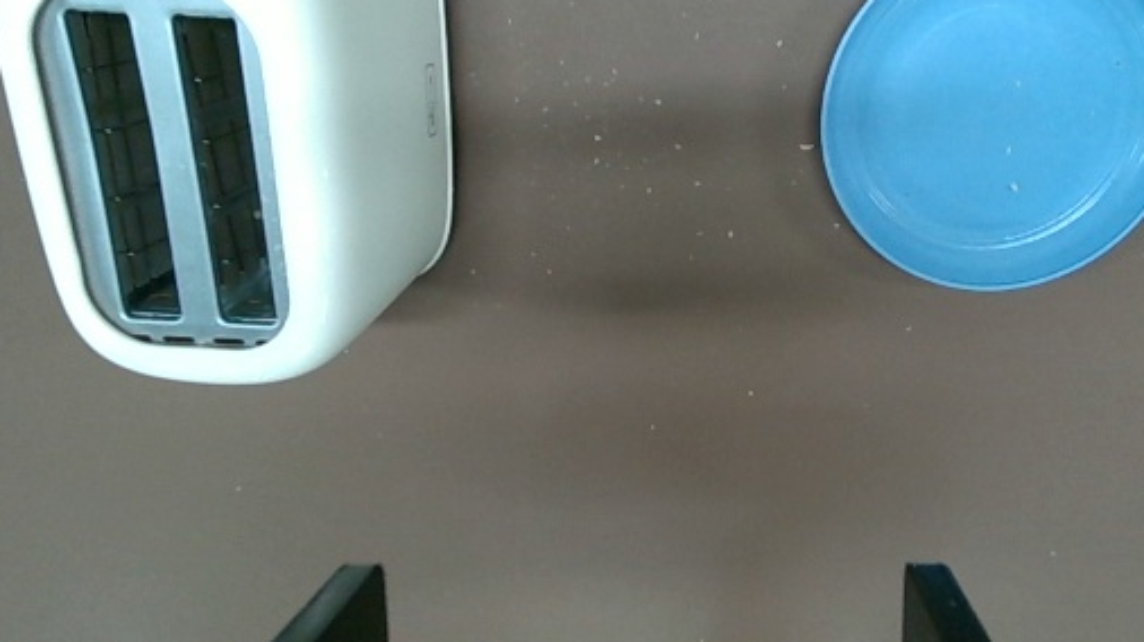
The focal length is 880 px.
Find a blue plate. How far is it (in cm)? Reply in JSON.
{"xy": [1009, 96], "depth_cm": 48.5}
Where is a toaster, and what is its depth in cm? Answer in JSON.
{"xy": [215, 14], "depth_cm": 32.9}
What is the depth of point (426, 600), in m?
0.62
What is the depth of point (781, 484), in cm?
58.1
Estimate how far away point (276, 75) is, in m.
0.33
